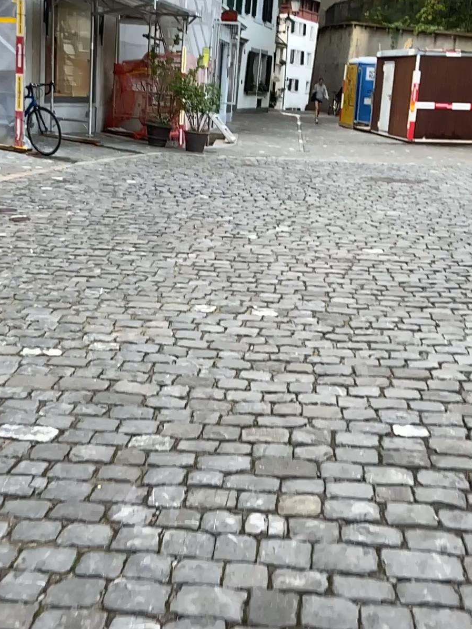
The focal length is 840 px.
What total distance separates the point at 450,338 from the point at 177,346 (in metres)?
1.37

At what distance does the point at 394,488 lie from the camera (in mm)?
2711

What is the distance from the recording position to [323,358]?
3913 mm

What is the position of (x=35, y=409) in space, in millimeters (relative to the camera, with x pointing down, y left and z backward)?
(369, 777, -3230)

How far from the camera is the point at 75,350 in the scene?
12.8 feet

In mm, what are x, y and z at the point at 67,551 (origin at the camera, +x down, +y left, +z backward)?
(655, 466, -2305)

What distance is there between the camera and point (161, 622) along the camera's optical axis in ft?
6.64

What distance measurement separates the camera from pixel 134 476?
274cm

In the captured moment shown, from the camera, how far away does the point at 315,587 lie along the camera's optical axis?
218cm

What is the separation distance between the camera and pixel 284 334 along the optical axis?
167 inches

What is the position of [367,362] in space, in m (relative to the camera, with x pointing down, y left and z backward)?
(0.22, -0.60, -3.87)

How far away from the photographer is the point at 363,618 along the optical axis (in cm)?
206

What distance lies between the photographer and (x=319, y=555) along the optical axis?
2324 millimetres
